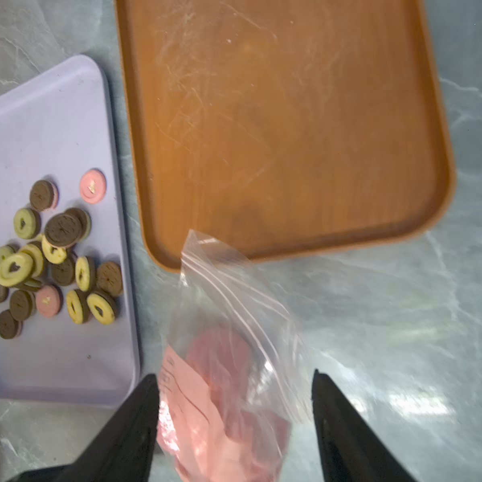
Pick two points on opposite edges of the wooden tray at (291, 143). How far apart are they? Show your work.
Physical span ~ 23.1 cm
Opposite edges: (131, 137), (441, 100)
Span in pixels = sqrt((441 - 131)**2 + (137 - 100)**2) = 312 px
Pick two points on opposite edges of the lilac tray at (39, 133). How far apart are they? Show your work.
Physical span ~ 31.7 cm
Opposite edges: (30, 80), (62, 401)
Span in pixels = sqrt((62 - 30)**2 + (401 - 80)**2) = 323 px
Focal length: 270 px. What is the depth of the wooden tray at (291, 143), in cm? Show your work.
Distance from the camera = focal length * physical span / span in pixels = 270 * 23.1 / 312 = 20.0 cm
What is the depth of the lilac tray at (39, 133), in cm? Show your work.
Distance from the camera = focal length * physical span / span in pixels = 270 * 31.7 / 323 = 26.5 cm
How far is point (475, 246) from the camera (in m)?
0.16
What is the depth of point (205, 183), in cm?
22.3
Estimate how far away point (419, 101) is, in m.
0.17
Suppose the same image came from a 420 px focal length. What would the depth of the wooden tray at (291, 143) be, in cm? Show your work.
Distance from the camera = focal length * physical span / span in pixels = 420 * 23.1 / 312 = 31.1 cm
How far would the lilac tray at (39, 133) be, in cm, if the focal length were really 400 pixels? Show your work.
Distance from the camera = focal length * physical span / span in pixels = 400 * 31.7 / 323 = 39.3 cm
